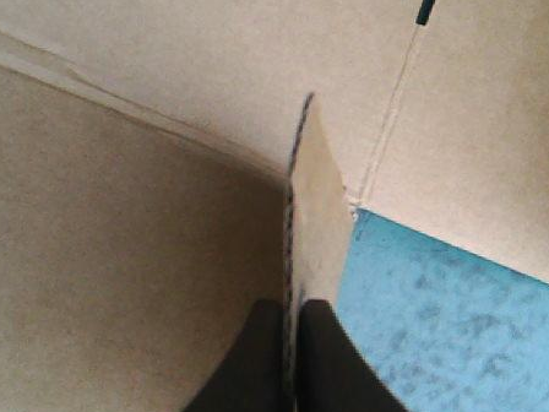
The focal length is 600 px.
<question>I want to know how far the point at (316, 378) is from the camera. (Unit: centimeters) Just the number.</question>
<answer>9.0</answer>
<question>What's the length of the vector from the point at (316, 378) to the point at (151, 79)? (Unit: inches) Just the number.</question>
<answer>4.1</answer>
